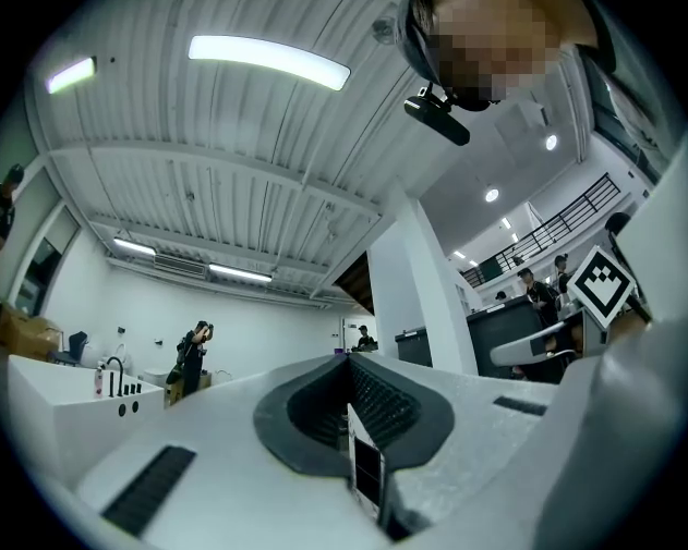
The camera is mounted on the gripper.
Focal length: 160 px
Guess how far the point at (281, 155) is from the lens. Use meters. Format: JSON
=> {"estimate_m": 1.42}
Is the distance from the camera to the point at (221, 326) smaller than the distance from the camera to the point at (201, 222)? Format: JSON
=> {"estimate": false}
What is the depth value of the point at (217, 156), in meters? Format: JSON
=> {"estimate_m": 1.17}
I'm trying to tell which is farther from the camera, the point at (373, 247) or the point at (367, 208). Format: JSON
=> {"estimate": "point at (373, 247)"}
